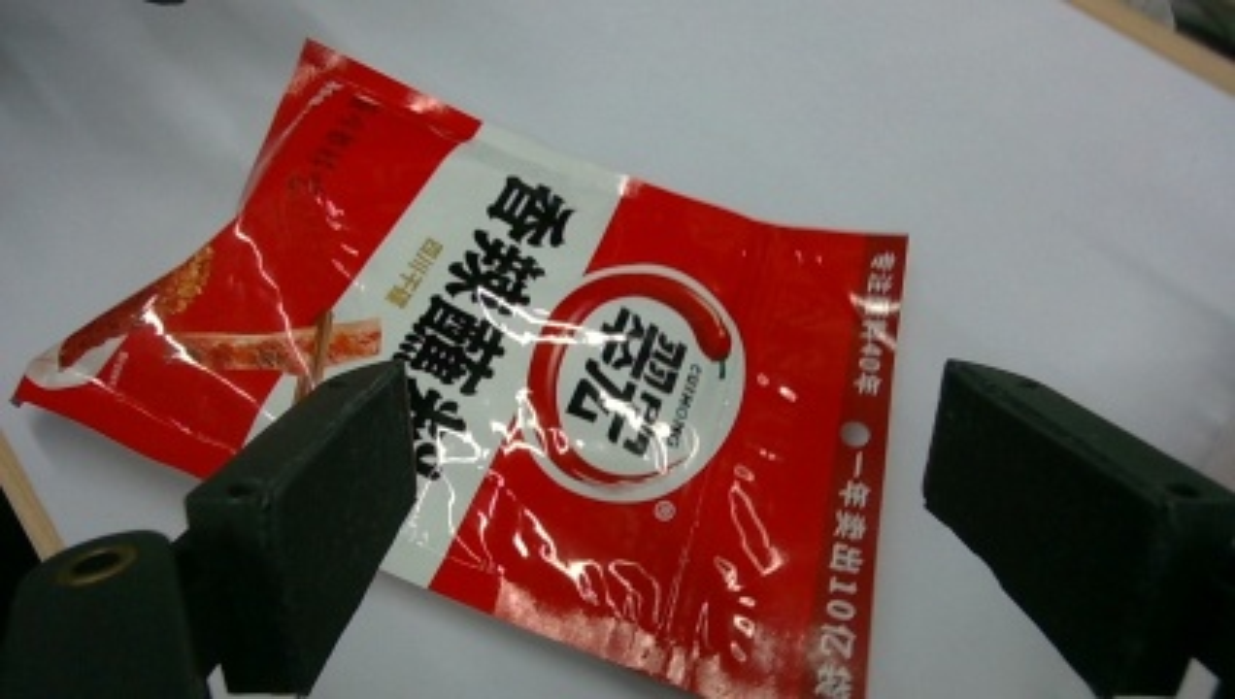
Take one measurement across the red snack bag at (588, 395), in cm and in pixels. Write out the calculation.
Actual size ~ 19.1 cm
Opposite edges: (185, 263), (877, 490)
Size in the image = sqrt((877 - 185)**2 + (490 - 263)**2) = 728 px
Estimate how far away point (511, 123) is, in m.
0.243
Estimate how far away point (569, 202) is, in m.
0.219
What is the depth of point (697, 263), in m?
0.218
